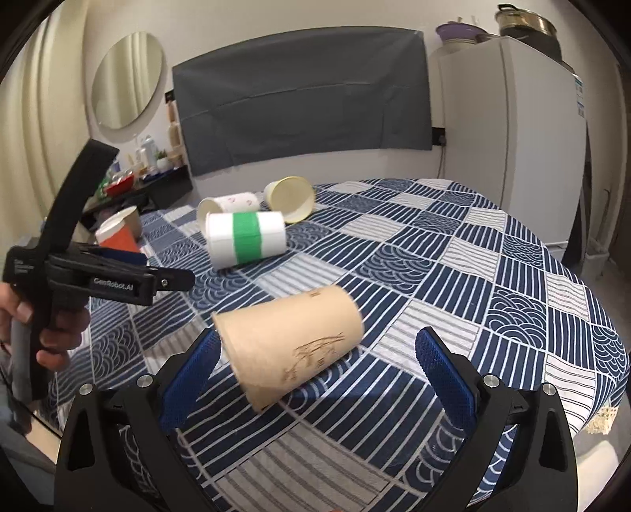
What is the depth value of pixel column 244, row 320? Measure in centimeters. 13.0
i need the depth for pixel column 456, row 177
Measure in centimeters. 88.3
Distance, pixel column 204, row 342 to the tan paper cup near column 291, row 342? Measure in centimeters. 5.0
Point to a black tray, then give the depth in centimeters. not visible
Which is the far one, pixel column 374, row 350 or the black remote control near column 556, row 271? black remote control not found
